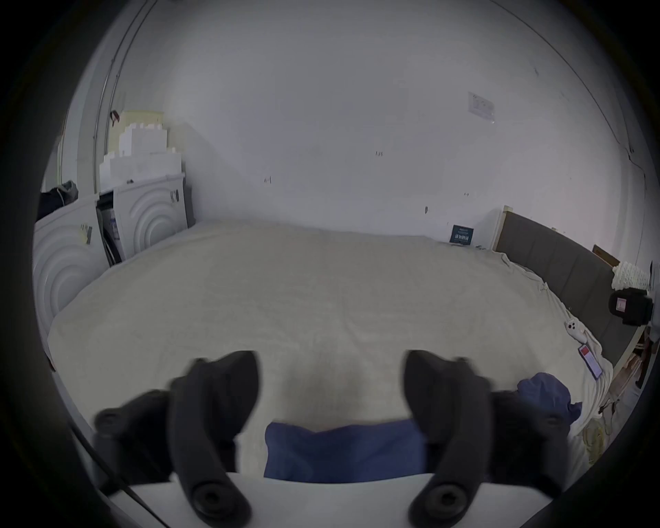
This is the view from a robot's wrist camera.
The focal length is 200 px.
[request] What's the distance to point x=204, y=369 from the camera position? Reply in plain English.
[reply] From the lens, point x=204, y=369 is about 6.6 cm away.
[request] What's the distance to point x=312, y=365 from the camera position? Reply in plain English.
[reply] From the lens, point x=312, y=365 is about 32.9 cm away.
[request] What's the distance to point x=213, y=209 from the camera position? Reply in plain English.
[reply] From the lens, point x=213, y=209 is about 119.4 cm away.
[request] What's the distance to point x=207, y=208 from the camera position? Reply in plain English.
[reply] From the lens, point x=207, y=208 is about 119.3 cm away.
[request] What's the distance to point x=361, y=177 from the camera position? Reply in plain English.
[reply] From the lens, point x=361, y=177 is about 105.0 cm away.
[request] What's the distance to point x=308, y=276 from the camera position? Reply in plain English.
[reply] From the lens, point x=308, y=276 is about 60.3 cm away.
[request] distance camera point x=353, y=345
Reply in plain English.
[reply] Relative to the camera, point x=353, y=345 sits at a depth of 37.9 cm.
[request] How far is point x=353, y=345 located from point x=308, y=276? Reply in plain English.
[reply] The vector from point x=353, y=345 to point x=308, y=276 has a length of 28.4 cm.
